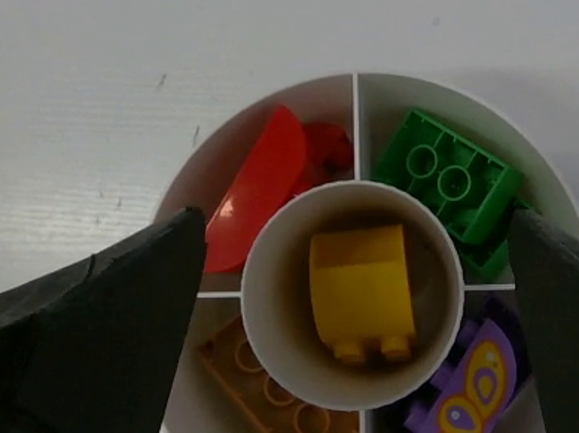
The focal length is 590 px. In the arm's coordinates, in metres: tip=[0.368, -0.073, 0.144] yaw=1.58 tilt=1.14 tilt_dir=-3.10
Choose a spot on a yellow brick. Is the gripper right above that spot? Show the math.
Yellow brick: pixel (362, 290)
Going straight down, the gripper lands at: (366, 235)
Error right in the image ≈ -0.001 m
Error up in the image ≈ -0.017 m
Image right, in the arm's axes = (cos(yaw), sin(yaw)) = (cos(1.58), sin(1.58)) = (-0.009, 1.000)
Image up, in the arm's axes = (-sin(yaw), cos(yaw)) = (-1.000, -0.009)
Move = error right * image right + error up * image up = -0.001 * (-0.009, 1.000) + (-0.017) * (-1.000, -0.009) = (0.017, -0.001) m
Target = tip + move = (0.368, -0.073) + (0.017, -0.001) = (0.385, -0.074) m
Length of the move = sqrt(0.017^2 + (-0.001)^2) = 0.017 m
Lined up (within 0.02 m)? 0.017 < 0.02, so yes
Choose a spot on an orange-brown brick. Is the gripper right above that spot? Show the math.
Orange-brown brick: pixel (271, 406)
Going straight down, the gripper lands at: (366, 235)
Error right in the image ≈ -0.037 m
Error up in the image ≈ -0.055 m
Image right, in the arm's axes = (cos(yaw), sin(yaw)) = (cos(1.58), sin(1.58)) = (-0.009, 1.000)
Image up, in the arm's axes = (-sin(yaw), cos(yaw)) = (-1.000, -0.009)
Move = error right * image right + error up * image up = -0.037 * (-0.009, 1.000) + (-0.055) * (-1.000, -0.009) = (0.055, -0.037) m
Target = tip + move = (0.368, -0.073) + (0.055, -0.037) = (0.423, -0.110) m
Length of the move = sqrt(0.055^2 + (-0.037)^2) = 0.066 m
Lined up (within 0.02 m)? 0.066 >= 0.02, so no
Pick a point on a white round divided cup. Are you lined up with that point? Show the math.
White round divided cup: pixel (542, 180)
Going straight down, the gripper lands at: (366, 235)
Error right in the image ≈ 0.057 m
Error up in the image ≈ 0.019 m
Image right, in the arm's axes = (cos(yaw), sin(yaw)) = (cos(1.58), sin(1.58)) = (-0.009, 1.000)
Image up, in the arm's axes = (-sin(yaw), cos(yaw)) = (-1.000, -0.009)
Move = error right * image right + error up * image up = 0.057 * (-0.009, 1.000) + 0.019 * (-1.000, -0.009) = (-0.020, 0.057) m
Target = tip + move = (0.368, -0.073) + (-0.020, 0.057) = (0.348, -0.016) m
Length of the move = sqrt((-0.020)^2 + 0.057^2) = 0.060 m
Lined up (within 0.02 m)? 0.060 >= 0.02, so no
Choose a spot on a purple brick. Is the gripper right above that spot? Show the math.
Purple brick: pixel (453, 429)
Going straight down, the gripper lands at: (366, 235)
Error right in the image ≈ 0.024 m
Error up in the image ≈ -0.058 m
Image right, in the arm's axes = (cos(yaw), sin(yaw)) = (cos(1.58), sin(1.58)) = (-0.009, 1.000)
Image up, in the arm's axes = (-sin(yaw), cos(yaw)) = (-1.000, -0.009)
Move = error right * image right + error up * image up = 0.024 * (-0.009, 1.000) + (-0.058) * (-1.000, -0.009) = (0.058, 0.025) m
Target = tip + move = (0.368, -0.073) + (0.058, 0.025) = (0.426, -0.048) m
Length of the move = sqrt(0.058^2 + 0.025^2) = 0.063 m
Lined up (within 0.02 m)? 0.063 >= 0.02, so no
